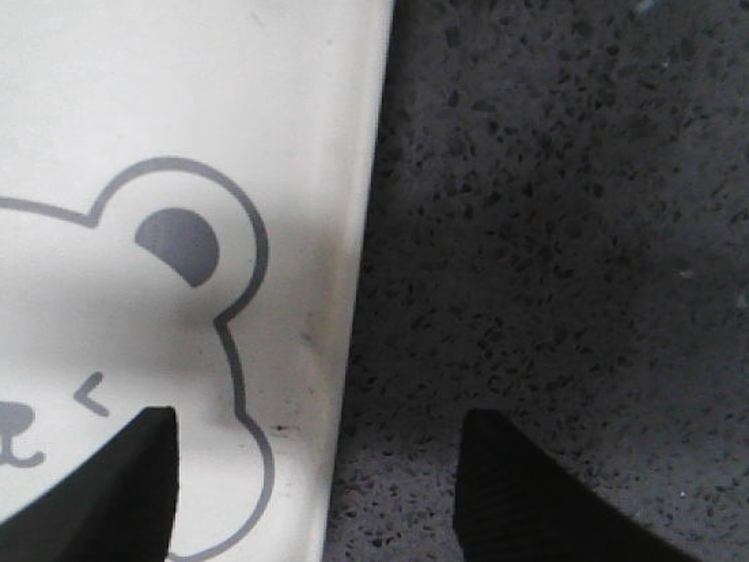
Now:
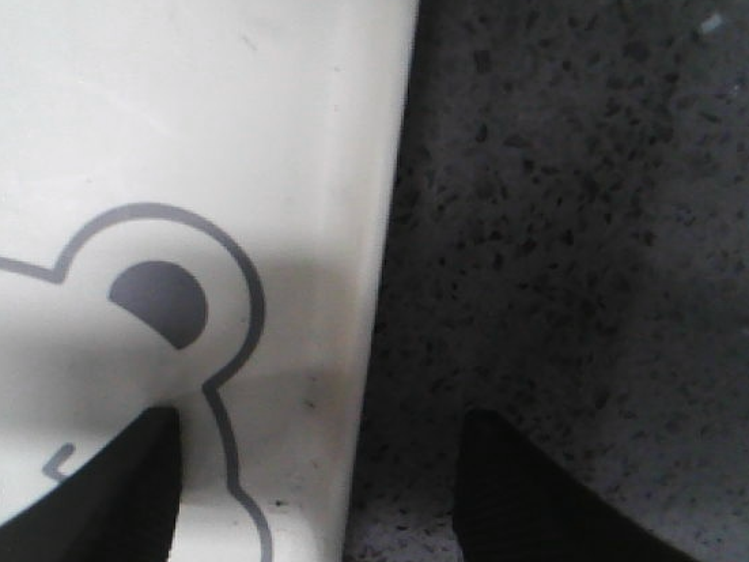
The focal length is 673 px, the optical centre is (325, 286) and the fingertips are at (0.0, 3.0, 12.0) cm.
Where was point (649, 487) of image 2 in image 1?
[605, 418]
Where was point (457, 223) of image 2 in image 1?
[433, 178]
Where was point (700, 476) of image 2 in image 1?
[650, 407]
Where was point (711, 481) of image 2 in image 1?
[660, 411]
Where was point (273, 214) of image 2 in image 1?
[275, 167]
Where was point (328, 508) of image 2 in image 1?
[322, 436]
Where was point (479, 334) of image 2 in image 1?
[453, 276]
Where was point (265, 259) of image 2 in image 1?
[268, 209]
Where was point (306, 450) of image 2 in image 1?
[303, 380]
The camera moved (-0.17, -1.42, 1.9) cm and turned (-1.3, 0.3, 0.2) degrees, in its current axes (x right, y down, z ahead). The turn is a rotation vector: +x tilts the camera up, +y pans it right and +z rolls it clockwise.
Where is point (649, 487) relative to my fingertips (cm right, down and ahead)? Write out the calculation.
Match in image 1: (605, 418)
Lens distortion: small
Without the rotation = (605, 418) rotated by (1.3, -0.3, -0.2) degrees = (600, 401)
Shift in y = 401 - 487 = -86 px
Pixels from centre = 401 - 286 = 115 px
Depth = (focal length * move down - pixels from centre * move ahead) / shift = (673 * (-1.42) - 115 * 1.9) / (-86) = (-955.66 - 218.5) / (-86) = -1174.16 / (-86) = 13.7 cm
Right of the camera = (x - centre x) * depth / focal length = (649 - 325) * 13.7 / 673 = 6.6 cm
Down from the camera = (y - centre y) * depth / focal length = (487 - 286) * 13.7 / 673 = 4.1 cm
From the fingertips = (right, down, depth) - fingertips = (6.6, 4.1, 13.7) - (0.0, 3.0, 12.0) = (6.6, 1.1, 1.7) cm
Would closing now pinch that exact spot? no
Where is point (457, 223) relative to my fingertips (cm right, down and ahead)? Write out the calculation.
Match in image 1: (433, 178)
Lens distortion: small
Without the rotation = (433, 178) rotated by (1.3, -0.3, -0.2) degrees = (429, 162)
Shift in y = 162 - 223 = -61 px
Pixels from centre = 162 - 286 = -124 px
Depth = (focal length * move down - pixels from centre * move ahead) / shift = (673 * (-1.42) - (-124) * 1.9) / (-61) = (-955.66 - (-235.6)) / (-61) = -720.06 / (-61) = 11.8 cm
Right of the camera = (x - centre x) * depth / focal length = (457 - 325) * 11.8 / 673 = 2.3 cm
Down from the camera = (y - centre y) * depth / focal length = (223 - 286) * 11.8 / 673 = -1.1 cm
From the fingertips = (right, down, depth) - fingertips = (2.3, -1.1, 11.8) - (0.0, 3.0, 12.0) = (2.3, -4.1, -0.2) cm
Would closing now pinch that exact spot? no
